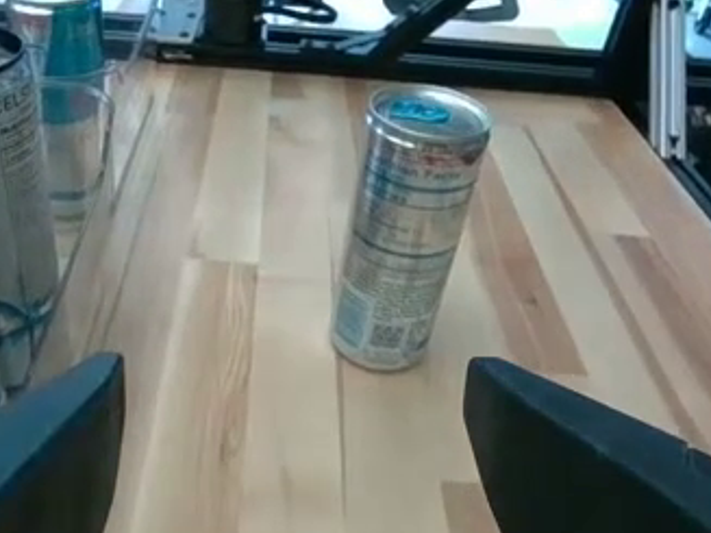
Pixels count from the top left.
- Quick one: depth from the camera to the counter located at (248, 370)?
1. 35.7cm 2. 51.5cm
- 1. 35.7cm
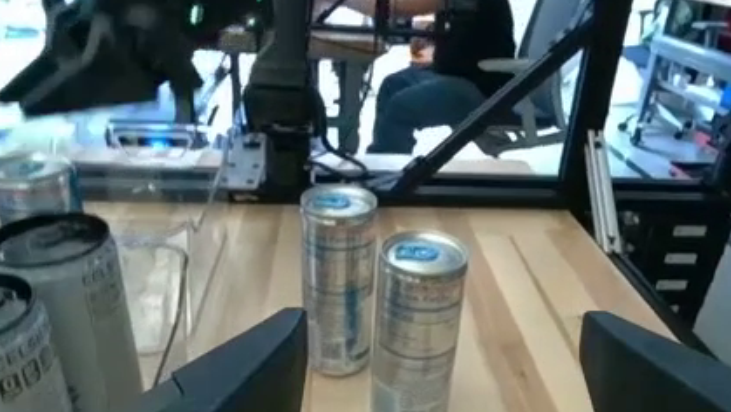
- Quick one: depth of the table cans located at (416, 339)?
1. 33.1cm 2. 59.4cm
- 1. 33.1cm
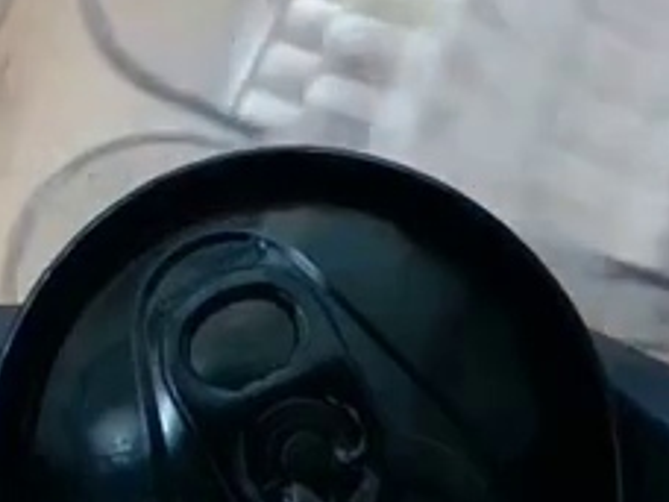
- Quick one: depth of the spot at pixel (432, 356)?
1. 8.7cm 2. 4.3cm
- 1. 8.7cm
